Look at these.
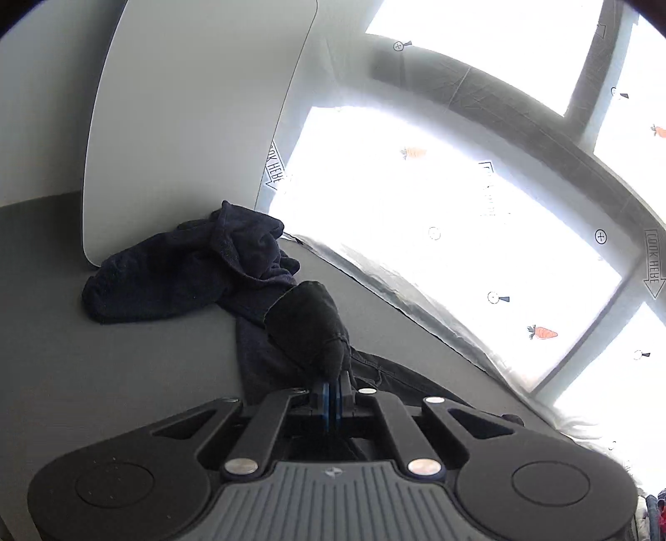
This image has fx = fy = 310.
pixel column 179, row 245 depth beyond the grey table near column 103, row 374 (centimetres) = 15
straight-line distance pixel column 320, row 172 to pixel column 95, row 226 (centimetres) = 48
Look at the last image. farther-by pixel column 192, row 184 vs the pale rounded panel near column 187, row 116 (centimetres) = 9
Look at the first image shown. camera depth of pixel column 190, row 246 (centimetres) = 43
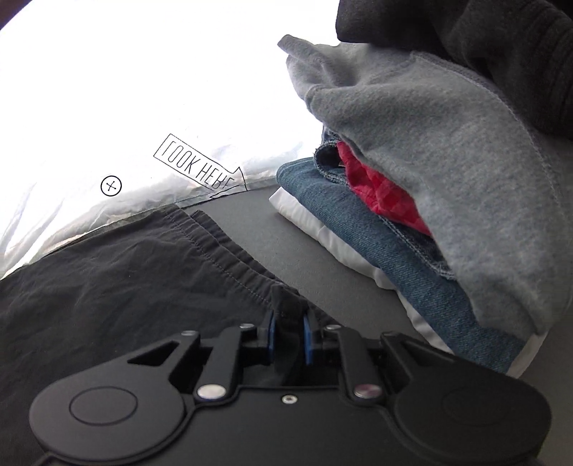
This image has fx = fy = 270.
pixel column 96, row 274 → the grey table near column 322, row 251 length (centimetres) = 21
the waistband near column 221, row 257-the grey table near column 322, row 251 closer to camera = waistband
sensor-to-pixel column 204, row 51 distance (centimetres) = 24
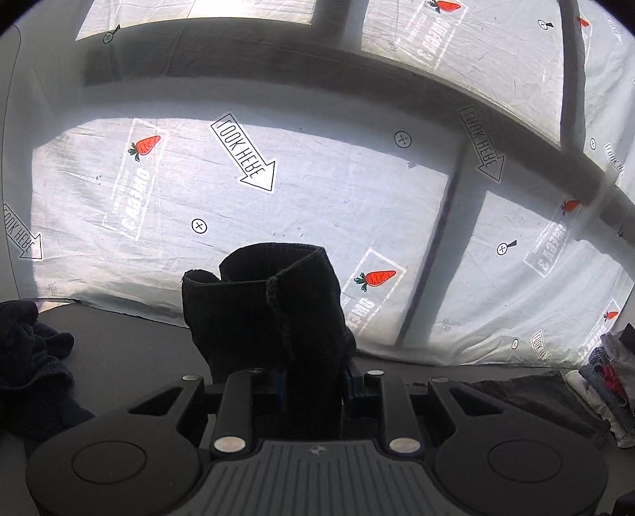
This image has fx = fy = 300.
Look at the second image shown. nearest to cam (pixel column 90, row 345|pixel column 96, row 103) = pixel column 90, row 345
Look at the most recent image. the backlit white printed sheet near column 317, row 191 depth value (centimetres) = 45
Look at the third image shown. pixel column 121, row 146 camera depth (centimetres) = 39
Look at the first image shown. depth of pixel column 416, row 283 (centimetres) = 69
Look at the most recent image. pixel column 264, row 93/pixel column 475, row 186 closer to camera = pixel column 264, row 93
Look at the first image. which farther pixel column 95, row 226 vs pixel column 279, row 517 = pixel column 95, row 226
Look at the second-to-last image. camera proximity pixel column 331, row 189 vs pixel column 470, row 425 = pixel column 470, row 425
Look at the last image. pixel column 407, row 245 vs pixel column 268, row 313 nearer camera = pixel column 268, row 313
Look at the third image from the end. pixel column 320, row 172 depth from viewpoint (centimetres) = 66
